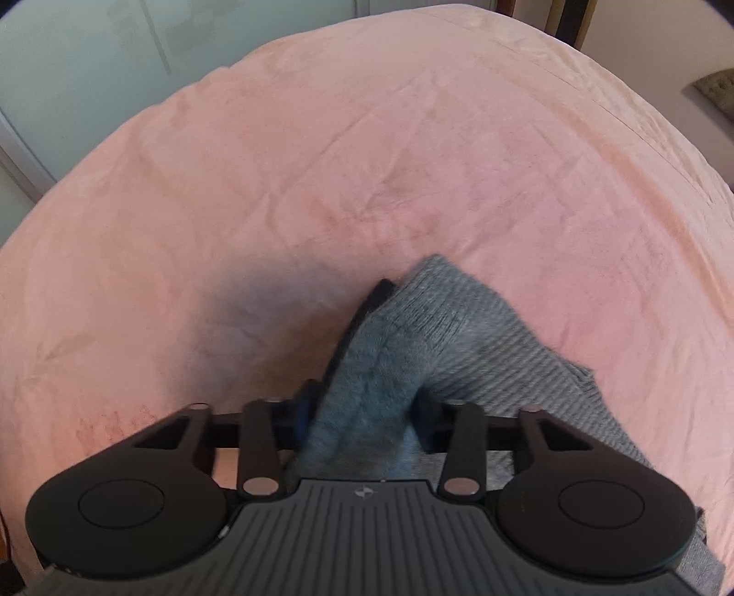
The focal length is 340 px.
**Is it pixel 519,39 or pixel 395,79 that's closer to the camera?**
pixel 395,79

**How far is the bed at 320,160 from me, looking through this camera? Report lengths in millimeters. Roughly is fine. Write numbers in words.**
two hundred forty-three millimetres

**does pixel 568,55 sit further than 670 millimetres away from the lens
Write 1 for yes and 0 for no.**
0

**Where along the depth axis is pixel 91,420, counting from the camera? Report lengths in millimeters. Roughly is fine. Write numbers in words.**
one hundred sixty-nine millimetres

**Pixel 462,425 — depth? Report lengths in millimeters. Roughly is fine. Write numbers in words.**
eighty-three millimetres

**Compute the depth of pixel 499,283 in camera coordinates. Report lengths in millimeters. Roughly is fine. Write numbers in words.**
two hundred two millimetres

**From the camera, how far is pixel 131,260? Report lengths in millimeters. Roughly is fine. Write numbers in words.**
two hundred fifteen millimetres

